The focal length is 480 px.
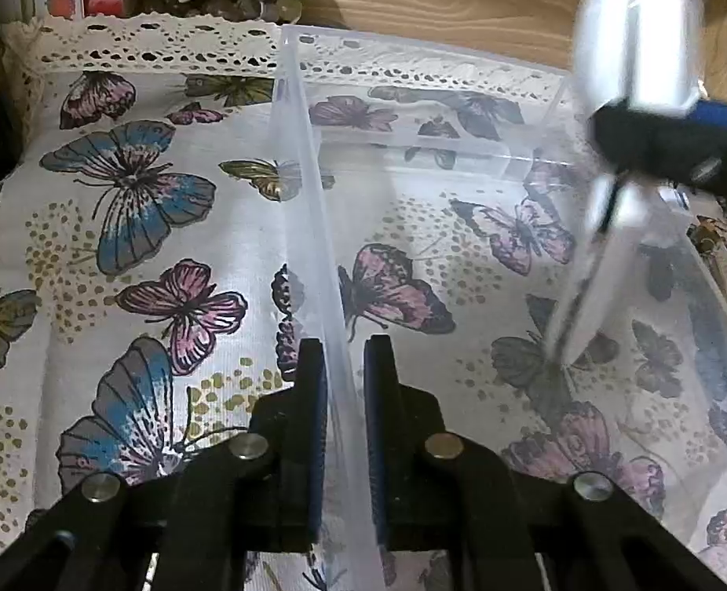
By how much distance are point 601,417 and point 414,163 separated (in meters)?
0.17

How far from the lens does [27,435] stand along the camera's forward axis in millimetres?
136

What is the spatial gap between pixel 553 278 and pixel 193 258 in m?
0.18

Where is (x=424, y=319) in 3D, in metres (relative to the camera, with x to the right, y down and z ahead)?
(0.026, 0.010, 0.208)

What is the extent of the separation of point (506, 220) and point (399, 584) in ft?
0.64

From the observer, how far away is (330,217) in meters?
0.23

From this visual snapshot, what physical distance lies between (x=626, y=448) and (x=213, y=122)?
0.881ft

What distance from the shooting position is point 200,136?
237 millimetres

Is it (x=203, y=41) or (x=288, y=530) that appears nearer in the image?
(x=288, y=530)

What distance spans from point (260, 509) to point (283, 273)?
0.459 feet

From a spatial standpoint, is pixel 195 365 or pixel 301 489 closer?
pixel 301 489

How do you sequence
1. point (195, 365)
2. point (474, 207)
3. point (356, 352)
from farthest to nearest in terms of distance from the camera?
point (474, 207) → point (356, 352) → point (195, 365)

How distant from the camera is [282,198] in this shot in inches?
8.92

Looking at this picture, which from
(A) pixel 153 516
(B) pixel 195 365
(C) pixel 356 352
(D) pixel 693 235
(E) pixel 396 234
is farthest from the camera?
(D) pixel 693 235

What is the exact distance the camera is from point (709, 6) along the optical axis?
333mm

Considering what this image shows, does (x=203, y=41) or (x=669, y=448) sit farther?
(x=203, y=41)

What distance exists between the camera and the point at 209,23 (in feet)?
0.76

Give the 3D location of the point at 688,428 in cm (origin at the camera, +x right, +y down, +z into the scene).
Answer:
(16.7, 7.5, 20.2)

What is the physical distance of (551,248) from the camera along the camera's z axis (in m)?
0.25

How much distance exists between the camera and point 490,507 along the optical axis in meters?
0.07

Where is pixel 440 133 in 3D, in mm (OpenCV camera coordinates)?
(46, -95, 273)

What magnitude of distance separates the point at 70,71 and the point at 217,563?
274mm

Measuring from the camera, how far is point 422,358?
19.6 cm
